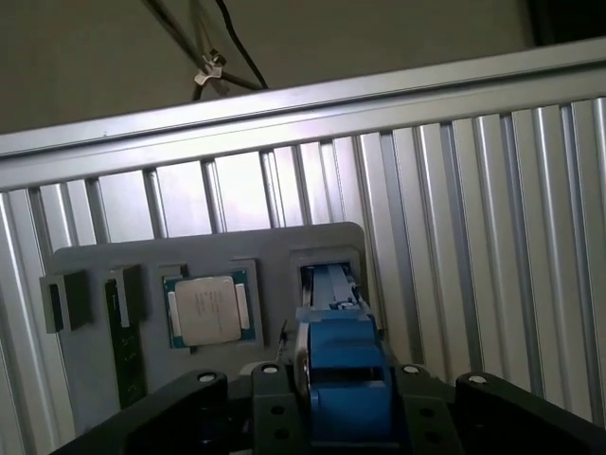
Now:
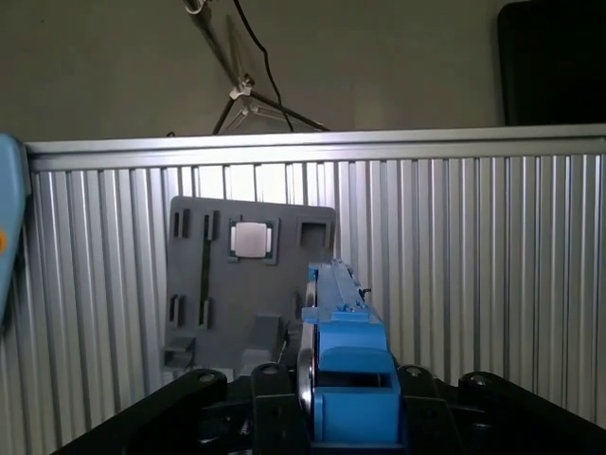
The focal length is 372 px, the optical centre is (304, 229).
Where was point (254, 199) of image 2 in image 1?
[210, 229]
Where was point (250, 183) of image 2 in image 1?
[200, 198]
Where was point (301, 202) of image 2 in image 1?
[298, 220]
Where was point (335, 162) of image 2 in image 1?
[354, 136]
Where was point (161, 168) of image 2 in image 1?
[28, 194]
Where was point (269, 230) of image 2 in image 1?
[240, 288]
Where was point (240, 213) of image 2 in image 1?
[184, 263]
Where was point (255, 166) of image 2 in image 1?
[203, 163]
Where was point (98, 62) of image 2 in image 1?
[41, 70]
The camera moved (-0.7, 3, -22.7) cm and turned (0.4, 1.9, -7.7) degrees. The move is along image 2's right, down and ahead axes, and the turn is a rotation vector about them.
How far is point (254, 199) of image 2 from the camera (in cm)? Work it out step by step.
Match in image 1: (210, 229)
Lens distortion: small
Without the rotation = (210, 229) rotated by (-0.4, -1.9, 7.7) degrees = (197, 218)
Shift in x = 197 - 254 = -57 px
Pixels from centre = 197 - 304 = -107 px
Depth = (focal length × move right - pixels from centre × move ahead) / shift = (372 × (-0.7) - (-107) × (-22.7)) / (-57) = (-260.4 - 2428.9) / (-57) = -2689.3 / (-57) = 47.2 cm
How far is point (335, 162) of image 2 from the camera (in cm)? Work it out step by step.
Match in image 1: (354, 136)
Lens distortion: small
Without the rotation = (354, 136) rotated by (-0.4, -1.9, 7.7) degrees = (353, 146)
Shift in x = 353 - 335 = 18 px
Pixels from centre = 353 - 304 = 49 px
Depth = (focal length × move right - pixels from centre × move ahead) / shift = (372 × (-0.7) - 49 × (-22.7)) / 18 = (-260.4 - (-1112.3)) / 18 = 851.9 / 18 = 47.3 cm
